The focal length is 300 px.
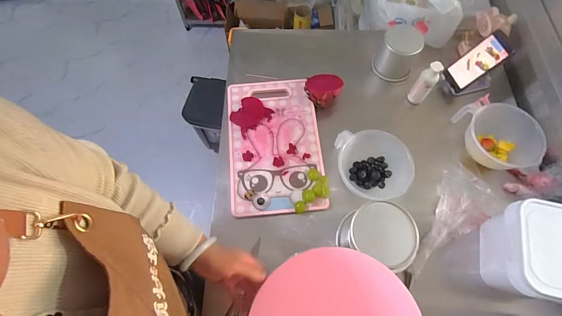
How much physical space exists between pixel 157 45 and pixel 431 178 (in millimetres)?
1900

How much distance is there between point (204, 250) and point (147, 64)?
1840 millimetres

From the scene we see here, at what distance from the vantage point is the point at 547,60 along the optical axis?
0.78 meters

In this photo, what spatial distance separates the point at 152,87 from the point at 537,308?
209.9 cm

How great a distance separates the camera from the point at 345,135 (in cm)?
69.4

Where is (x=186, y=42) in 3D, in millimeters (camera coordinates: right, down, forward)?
(-618, -755, 1988)

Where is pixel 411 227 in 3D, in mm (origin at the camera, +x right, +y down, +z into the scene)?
(261, 139, 608)

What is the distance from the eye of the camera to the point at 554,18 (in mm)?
791

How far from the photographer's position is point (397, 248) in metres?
0.67

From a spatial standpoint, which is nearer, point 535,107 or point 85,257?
point 85,257

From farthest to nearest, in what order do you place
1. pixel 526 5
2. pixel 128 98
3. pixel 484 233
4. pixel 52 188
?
pixel 128 98 > pixel 526 5 > pixel 484 233 > pixel 52 188

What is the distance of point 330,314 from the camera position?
0.53 m

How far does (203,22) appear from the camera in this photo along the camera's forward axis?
6.048ft

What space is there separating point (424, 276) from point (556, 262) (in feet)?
1.02

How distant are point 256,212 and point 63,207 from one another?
1.424 feet

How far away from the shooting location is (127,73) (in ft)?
6.51

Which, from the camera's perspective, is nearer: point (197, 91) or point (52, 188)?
point (52, 188)

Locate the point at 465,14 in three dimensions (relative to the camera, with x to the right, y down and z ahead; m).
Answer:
(0.535, -0.415, 0.880)

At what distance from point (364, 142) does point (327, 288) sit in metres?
0.33

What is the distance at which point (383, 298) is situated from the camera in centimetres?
52.5

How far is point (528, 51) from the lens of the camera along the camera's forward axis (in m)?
0.82

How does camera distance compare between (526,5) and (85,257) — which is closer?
(85,257)

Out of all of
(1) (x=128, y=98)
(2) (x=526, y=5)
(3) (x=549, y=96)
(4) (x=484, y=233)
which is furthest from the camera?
(1) (x=128, y=98)
